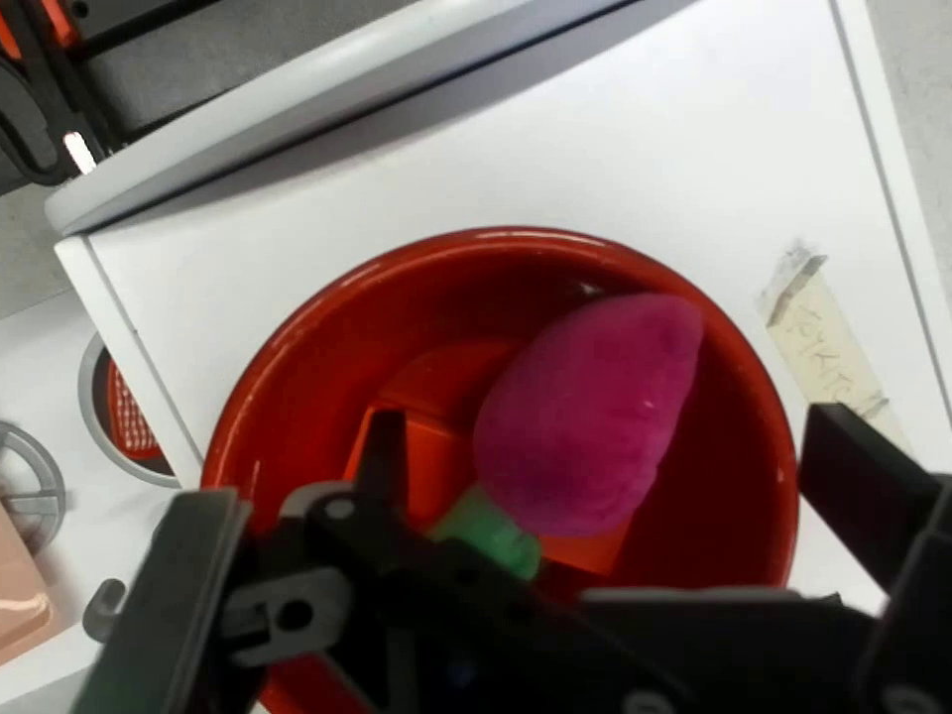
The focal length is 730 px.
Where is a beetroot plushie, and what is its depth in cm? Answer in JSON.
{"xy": [581, 408], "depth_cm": 17.7}
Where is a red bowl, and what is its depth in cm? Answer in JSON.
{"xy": [462, 294], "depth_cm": 20.4}
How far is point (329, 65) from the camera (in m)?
0.171
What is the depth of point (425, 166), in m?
0.226
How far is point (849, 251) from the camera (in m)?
0.240
